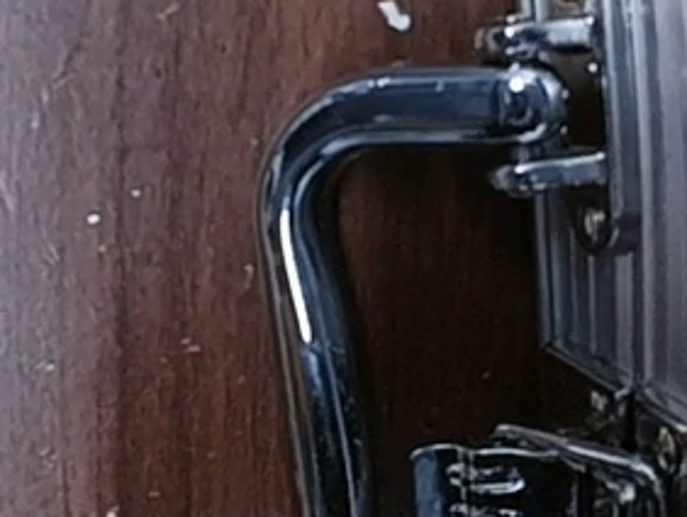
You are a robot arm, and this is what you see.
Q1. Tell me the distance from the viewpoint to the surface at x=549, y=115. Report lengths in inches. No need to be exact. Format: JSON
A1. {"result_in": 3}

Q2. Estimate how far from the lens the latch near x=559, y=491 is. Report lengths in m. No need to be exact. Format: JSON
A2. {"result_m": 0.10}

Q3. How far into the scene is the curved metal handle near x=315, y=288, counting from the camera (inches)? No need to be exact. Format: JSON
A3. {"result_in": 4}

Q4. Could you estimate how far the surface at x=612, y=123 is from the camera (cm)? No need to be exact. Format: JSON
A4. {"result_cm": 8}

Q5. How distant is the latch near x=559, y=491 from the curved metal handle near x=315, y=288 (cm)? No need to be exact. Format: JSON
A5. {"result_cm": 4}

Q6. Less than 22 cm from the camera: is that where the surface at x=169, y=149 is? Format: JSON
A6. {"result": true}

